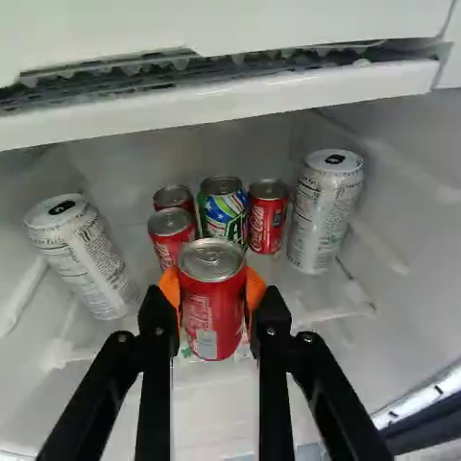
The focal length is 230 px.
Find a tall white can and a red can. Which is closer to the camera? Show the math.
Tall white can: pixel (88, 257), depth: about 23.2 cm
Red can: pixel (211, 332), depth: about 19.3 cm
Depths: 19.3 < 23.2
Closer to the camera: red can
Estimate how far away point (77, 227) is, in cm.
21.5
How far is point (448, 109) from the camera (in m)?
0.155
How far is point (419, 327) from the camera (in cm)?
21.5
